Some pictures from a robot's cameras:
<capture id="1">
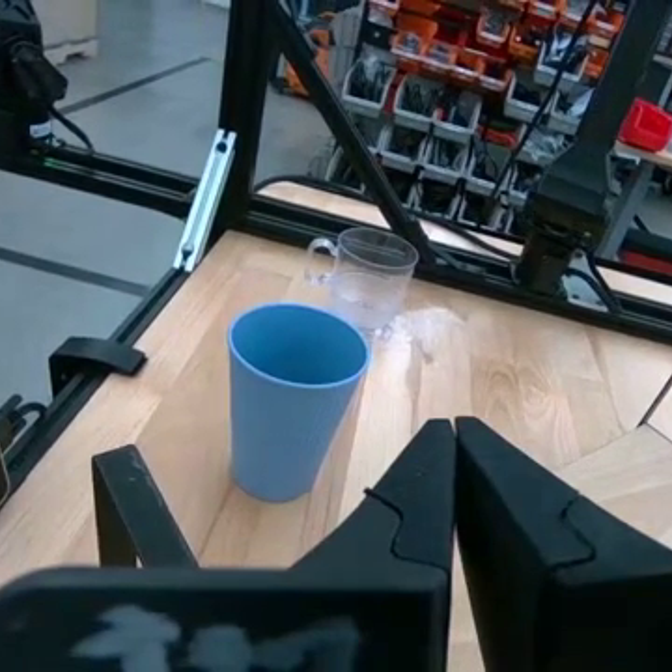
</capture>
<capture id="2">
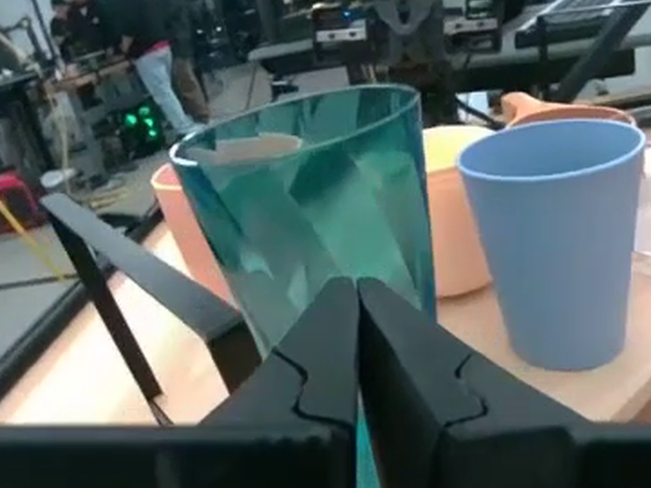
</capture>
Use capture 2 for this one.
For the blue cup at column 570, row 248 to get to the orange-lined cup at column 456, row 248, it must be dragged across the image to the left.
